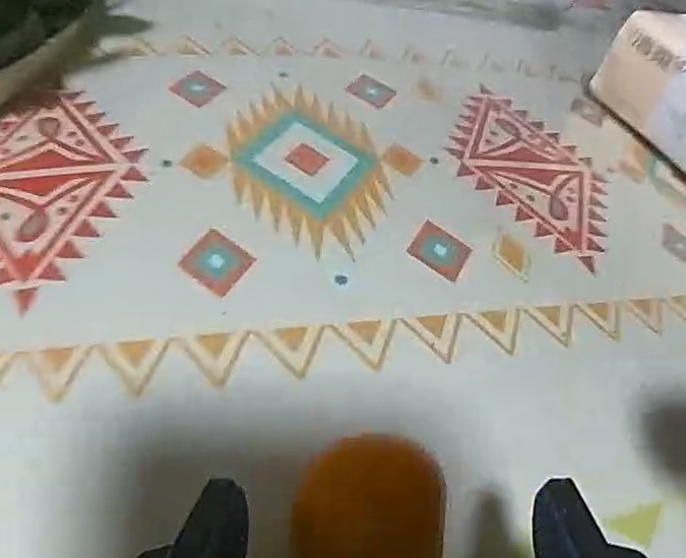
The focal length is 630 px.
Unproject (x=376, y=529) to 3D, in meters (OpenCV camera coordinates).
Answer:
(0.006, 0.047, 0.112)

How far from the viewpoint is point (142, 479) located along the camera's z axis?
0.437 feet

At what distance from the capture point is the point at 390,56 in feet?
0.897

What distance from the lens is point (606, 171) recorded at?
254 mm

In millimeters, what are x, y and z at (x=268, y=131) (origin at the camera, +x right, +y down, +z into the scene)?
(-27, -53, 221)

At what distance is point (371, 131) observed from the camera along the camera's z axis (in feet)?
0.765

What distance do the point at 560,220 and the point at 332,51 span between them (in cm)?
12.5

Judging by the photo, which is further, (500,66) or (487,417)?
(500,66)

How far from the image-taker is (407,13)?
0.309m

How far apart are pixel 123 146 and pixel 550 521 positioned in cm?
17.5

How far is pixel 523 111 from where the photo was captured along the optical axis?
10.60 inches

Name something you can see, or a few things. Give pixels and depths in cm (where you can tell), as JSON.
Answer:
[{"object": "orange", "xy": [368, 516]}, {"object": "patterned tablecloth", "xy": [295, 270], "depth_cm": 18.2}]

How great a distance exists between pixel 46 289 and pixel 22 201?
1.48 inches

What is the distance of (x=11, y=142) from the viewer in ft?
0.636

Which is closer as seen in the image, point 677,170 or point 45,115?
point 45,115

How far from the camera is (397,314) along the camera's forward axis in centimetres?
17.9

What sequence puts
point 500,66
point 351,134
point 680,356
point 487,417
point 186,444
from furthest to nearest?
point 500,66 > point 351,134 > point 680,356 > point 487,417 > point 186,444
